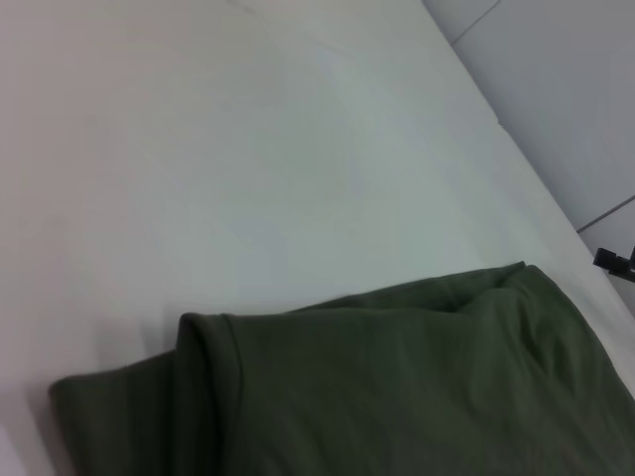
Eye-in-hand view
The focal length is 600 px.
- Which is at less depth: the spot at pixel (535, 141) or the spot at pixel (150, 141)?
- The spot at pixel (150, 141)
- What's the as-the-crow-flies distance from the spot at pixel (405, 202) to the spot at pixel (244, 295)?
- Approximately 24.9 centimetres
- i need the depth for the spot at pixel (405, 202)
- Approximately 51.6 centimetres
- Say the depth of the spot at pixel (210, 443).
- Approximately 23.1 centimetres
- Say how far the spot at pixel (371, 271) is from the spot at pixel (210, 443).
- Approximately 20.2 centimetres
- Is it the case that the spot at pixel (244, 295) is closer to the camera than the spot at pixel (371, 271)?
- Yes
